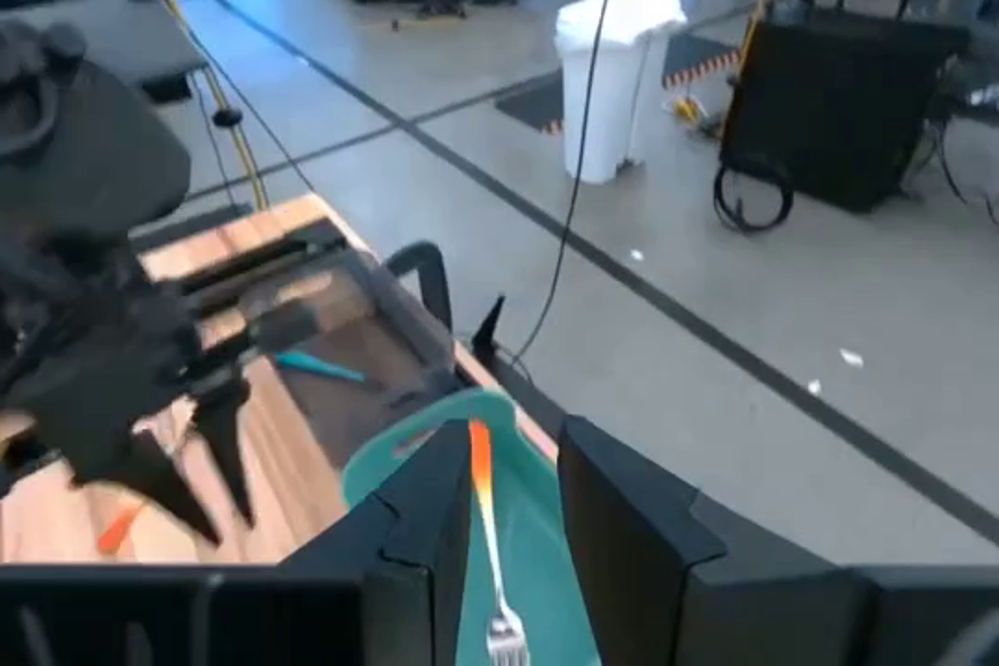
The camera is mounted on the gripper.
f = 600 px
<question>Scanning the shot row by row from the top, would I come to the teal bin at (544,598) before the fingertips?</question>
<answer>no</answer>
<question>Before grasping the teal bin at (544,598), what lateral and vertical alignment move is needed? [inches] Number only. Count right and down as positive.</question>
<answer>1.8, 10.4</answer>
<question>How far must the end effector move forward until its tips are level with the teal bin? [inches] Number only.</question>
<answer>9.1</answer>
